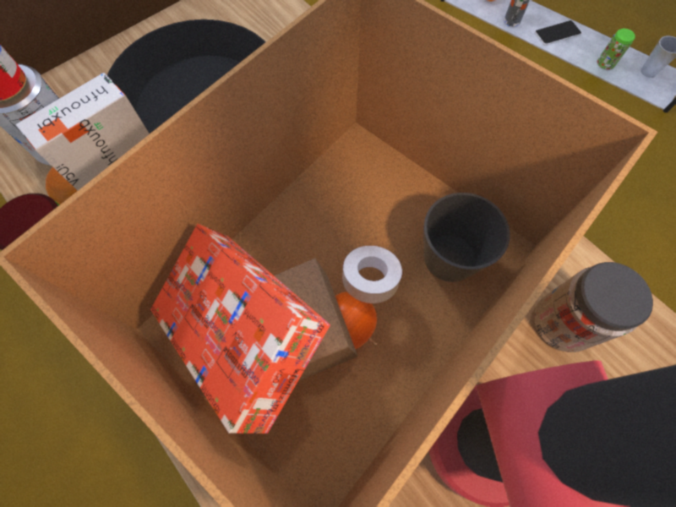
<question>Order the cup at pixel <463, 236> and the box at pixel <237, 330> by distance to the camera: which is closest?</question>
<answer>box</answer>
<question>What distance is the jar at pixel <593, 308> from the camera at in centimetres? Leave out the unit.</question>
<answer>40.3</answer>
<question>Check which of the point at <499, 132> and the point at <278, 282> is farther from the camera.</question>
<answer>point at <499, 132></answer>
<question>What's the length of the vector from the jar at pixel <593, 308> to the point at <499, 132> in centimetres? Leave out the unit.</question>
<answer>19.2</answer>
<question>Is the point at <146, 159> less than 20 centimetres from the camera? (Y/N)</question>
<answer>N</answer>
<question>How far away from the viewer does the point at <189, 112> sit in centimetres? Leave out the unit.</question>
<answer>35.8</answer>
<question>The point at <218, 358> — depth in centimetres? Leave out the unit.</question>
<answer>34.4</answer>
<question>Let me know the depth of the point at <320, 293>. (in centimetres) Leave out the unit.</question>
<answer>40.1</answer>
